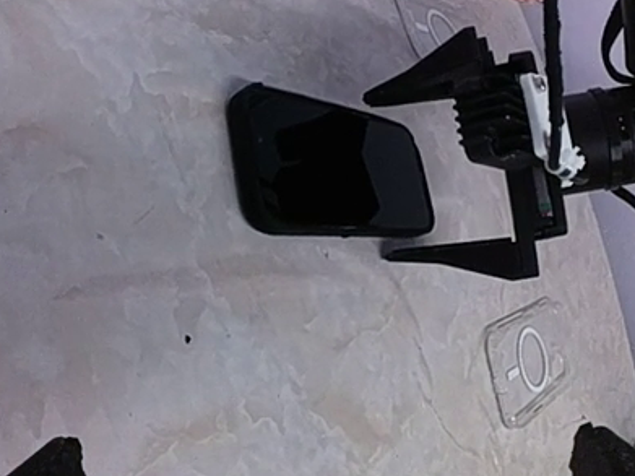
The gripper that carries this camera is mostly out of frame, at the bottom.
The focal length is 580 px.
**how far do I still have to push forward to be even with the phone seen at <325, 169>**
about 0.214 m

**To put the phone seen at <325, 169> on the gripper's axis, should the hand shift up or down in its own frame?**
down

